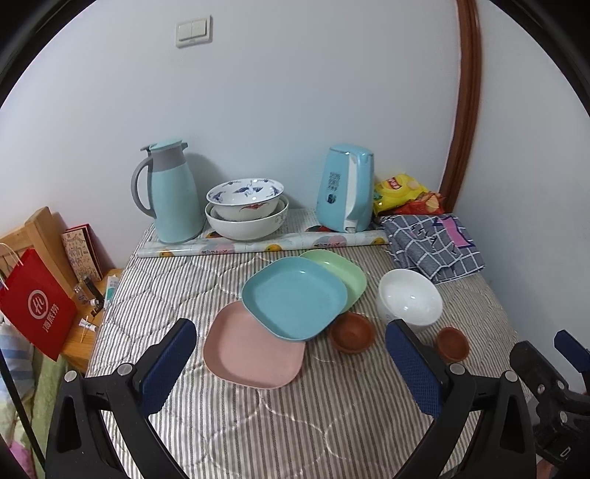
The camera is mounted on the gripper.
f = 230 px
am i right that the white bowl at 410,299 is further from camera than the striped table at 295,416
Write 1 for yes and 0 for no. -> 1
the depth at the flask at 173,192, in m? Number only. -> 0.440
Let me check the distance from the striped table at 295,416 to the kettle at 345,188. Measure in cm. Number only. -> 44.9
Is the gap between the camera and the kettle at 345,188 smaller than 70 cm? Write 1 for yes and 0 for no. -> 1
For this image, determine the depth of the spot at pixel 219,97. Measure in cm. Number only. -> 43.7
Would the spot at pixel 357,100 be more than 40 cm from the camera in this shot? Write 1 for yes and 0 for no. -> 1
